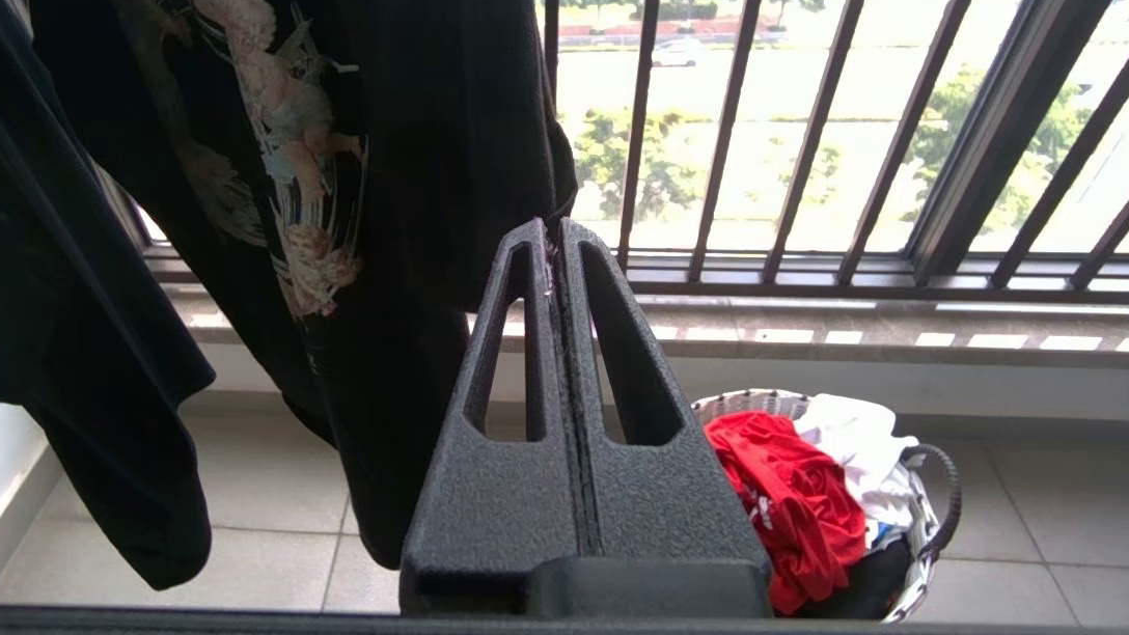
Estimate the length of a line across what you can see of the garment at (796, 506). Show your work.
Physical span ~ 23.9 cm
Edge pixels: (760, 412), (830, 594)
Span in the image = sqrt((830 - 760)**2 + (594 - 412)**2) = 195 px
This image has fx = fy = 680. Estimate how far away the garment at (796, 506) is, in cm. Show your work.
Distance = focal length * physical span / span in the image = 680 * 23.9 / 195 = 83.3 cm
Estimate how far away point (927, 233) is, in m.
1.110
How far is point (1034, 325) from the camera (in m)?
1.109
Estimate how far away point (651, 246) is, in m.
1.172
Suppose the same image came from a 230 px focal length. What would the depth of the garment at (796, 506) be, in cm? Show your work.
Distance = focal length * physical span / span in the image = 230 * 23.9 / 195 = 28.2 cm
